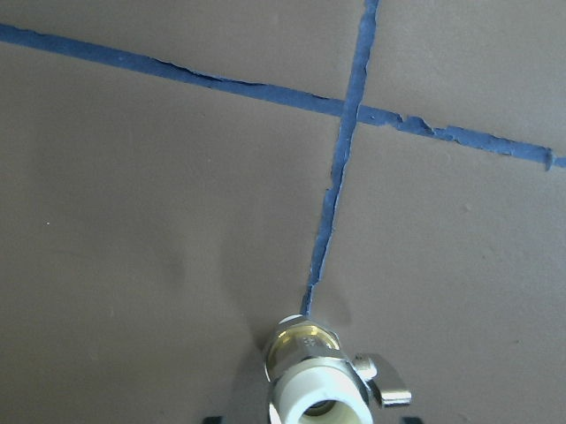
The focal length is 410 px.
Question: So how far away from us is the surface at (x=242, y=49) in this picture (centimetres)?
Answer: 24

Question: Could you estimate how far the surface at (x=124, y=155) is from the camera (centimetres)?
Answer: 24

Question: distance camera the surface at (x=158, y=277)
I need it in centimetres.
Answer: 24

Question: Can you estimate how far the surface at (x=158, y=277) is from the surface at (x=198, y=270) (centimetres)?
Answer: 2

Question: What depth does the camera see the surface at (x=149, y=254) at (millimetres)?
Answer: 237

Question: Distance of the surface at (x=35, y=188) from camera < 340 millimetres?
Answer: Yep

